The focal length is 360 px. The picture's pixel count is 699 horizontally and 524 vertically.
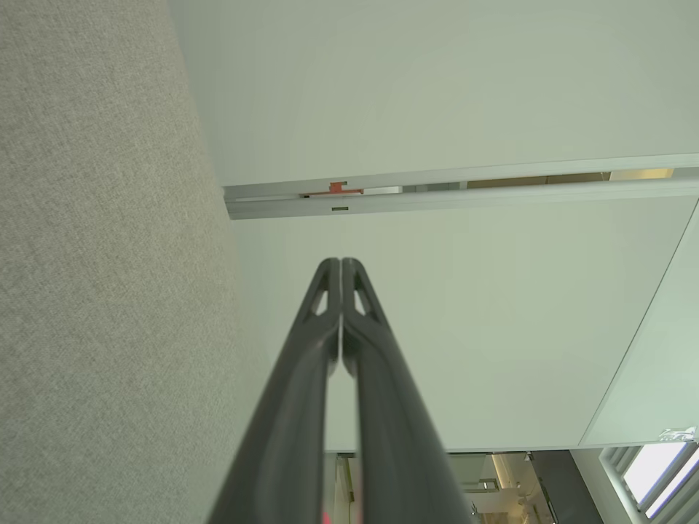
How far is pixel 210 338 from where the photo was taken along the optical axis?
35.9 cm

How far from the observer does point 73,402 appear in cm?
18.8

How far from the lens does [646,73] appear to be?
62.5 centimetres

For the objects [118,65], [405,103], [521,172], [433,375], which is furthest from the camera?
[433,375]

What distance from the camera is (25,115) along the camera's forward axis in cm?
16.2

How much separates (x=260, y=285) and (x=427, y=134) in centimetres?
51.2

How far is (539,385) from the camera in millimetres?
1075

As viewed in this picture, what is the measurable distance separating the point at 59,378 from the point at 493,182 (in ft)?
2.49

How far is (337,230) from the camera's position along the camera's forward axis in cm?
78.8

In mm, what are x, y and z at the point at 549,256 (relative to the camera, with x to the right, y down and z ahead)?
(456, -14, 835)

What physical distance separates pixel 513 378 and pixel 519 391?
0.07 meters

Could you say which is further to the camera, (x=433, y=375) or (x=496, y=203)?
(x=433, y=375)

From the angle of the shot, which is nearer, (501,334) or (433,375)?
(501,334)

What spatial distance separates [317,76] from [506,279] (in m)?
0.62

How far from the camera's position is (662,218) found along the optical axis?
78.5 cm

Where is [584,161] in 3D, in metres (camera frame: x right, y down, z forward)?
(0.464, -0.201, 0.715)

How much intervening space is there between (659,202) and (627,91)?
26.9 cm

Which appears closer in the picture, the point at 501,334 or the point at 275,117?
the point at 275,117

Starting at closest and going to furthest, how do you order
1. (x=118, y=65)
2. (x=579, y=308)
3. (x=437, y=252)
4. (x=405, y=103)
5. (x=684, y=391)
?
(x=118, y=65) → (x=405, y=103) → (x=437, y=252) → (x=579, y=308) → (x=684, y=391)

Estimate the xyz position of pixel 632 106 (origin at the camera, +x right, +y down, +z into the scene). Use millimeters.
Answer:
(521, -287, 657)

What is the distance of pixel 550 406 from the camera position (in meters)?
1.13

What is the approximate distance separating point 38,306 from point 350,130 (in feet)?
1.97

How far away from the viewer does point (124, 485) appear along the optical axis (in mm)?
226
